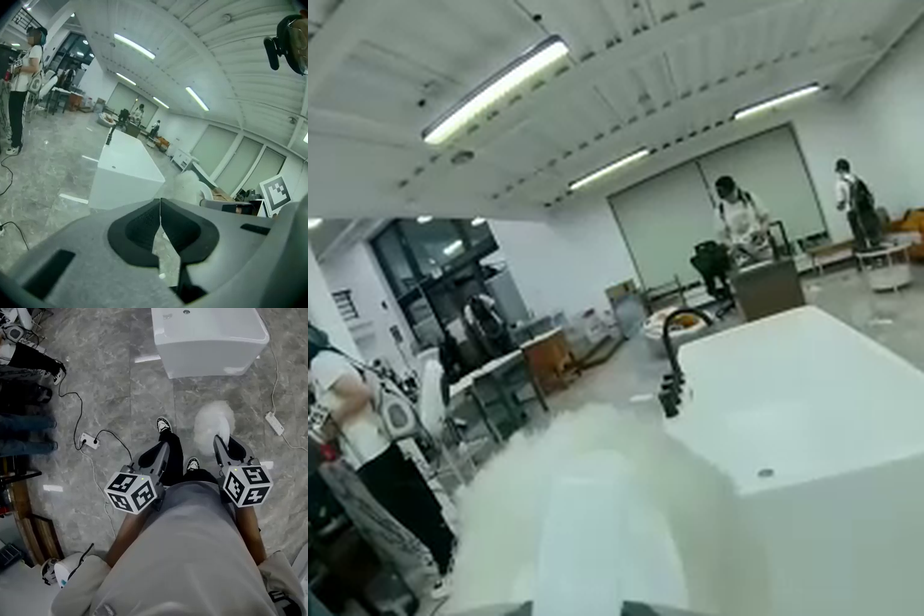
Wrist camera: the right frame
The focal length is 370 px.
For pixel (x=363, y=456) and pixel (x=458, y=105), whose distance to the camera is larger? pixel (x=458, y=105)
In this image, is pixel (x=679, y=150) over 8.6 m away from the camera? no
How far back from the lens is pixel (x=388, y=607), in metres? 1.22
